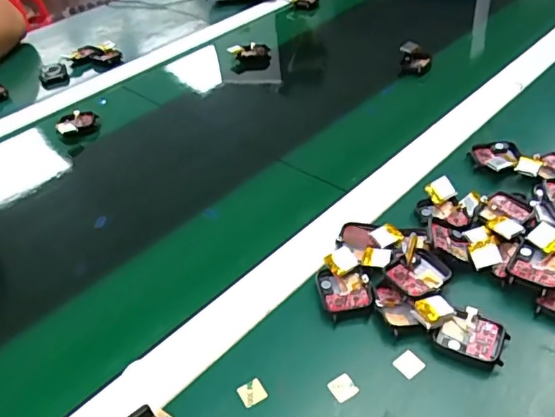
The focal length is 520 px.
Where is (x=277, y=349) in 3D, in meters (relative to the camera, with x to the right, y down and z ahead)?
(0.000, 0.098, 0.361)

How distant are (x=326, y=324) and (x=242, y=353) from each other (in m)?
0.064

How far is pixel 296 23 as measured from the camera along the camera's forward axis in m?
0.913

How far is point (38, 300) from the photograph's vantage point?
962 mm

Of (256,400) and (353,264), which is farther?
(353,264)

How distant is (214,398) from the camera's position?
0.340 meters

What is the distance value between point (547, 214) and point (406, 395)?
196mm

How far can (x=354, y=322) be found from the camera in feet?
1.228

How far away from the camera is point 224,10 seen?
0.947m

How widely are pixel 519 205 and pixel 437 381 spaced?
17.6 centimetres

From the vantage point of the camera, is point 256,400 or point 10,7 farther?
point 10,7

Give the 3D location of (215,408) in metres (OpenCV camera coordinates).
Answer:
(-0.040, 0.129, 0.335)

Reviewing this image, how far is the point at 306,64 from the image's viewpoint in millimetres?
1366

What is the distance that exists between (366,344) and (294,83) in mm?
1160

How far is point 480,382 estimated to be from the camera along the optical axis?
0.335m

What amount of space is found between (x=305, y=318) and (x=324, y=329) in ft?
0.055

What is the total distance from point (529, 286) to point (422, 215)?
10.7cm

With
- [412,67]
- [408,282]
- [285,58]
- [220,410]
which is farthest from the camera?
[285,58]

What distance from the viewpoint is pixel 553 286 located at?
360 mm

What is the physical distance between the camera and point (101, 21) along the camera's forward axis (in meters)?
0.940

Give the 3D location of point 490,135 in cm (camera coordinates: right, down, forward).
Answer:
(21.7, -7.4, 53.0)

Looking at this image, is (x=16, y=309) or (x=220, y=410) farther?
(x=16, y=309)

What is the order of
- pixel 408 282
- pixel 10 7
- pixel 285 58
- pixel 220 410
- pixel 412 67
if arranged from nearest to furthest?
pixel 220 410 → pixel 408 282 → pixel 412 67 → pixel 10 7 → pixel 285 58
